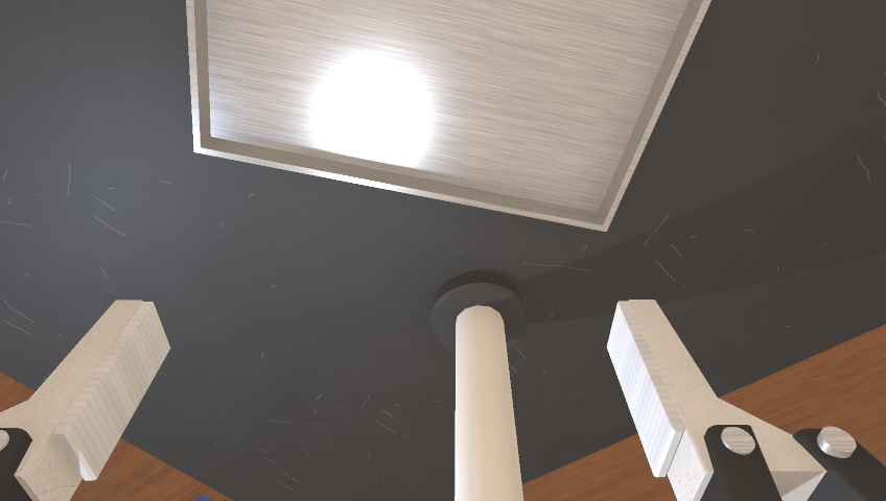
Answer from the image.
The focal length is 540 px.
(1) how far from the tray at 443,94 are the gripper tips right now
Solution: 30.3 centimeters
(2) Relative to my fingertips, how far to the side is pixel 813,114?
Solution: right 28.5 centimeters
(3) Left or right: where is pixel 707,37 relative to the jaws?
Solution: right
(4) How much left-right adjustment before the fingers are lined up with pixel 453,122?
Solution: right 2.3 centimeters
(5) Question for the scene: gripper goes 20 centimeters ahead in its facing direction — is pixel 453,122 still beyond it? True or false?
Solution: true
